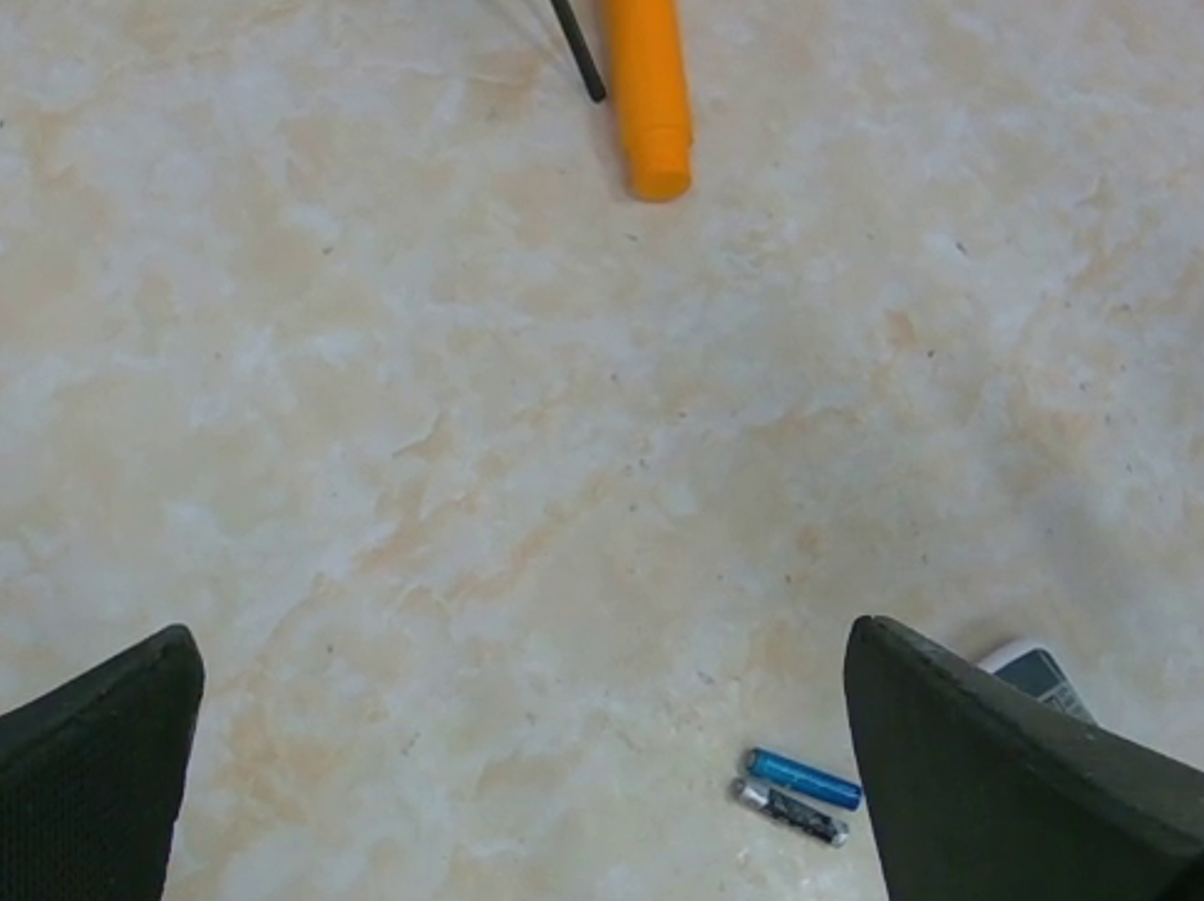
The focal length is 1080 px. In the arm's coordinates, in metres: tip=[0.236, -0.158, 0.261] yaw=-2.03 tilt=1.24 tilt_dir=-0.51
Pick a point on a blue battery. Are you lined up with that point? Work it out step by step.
Blue battery: pixel (785, 773)
Going straight down, the gripper lands at: (423, 813)
Offset right in the picture ~ 0.132 m
Offset up in the picture ~ 0.016 m
Picture right, in the arm's axes = (cos(yaw), sin(yaw)) = (cos(-2.03), sin(-2.03)) = (-0.443, -0.896)
Picture up, in the arm's axes = (-sin(yaw), cos(yaw)) = (0.896, -0.443)
Move = offset right * picture right + offset up * picture up = 0.132 * (-0.443, -0.896) + 0.016 * (0.896, -0.443) = (-0.044, -0.125) m
Goal = tip + move = (0.236, -0.158) + (-0.044, -0.125) = (0.192, -0.283) m
Length of the move = sqrt((-0.044)**2 + (-0.125)**2) = 0.133 m
Lined up (within 0.02 m)? 0.133 >= 0.02, so no
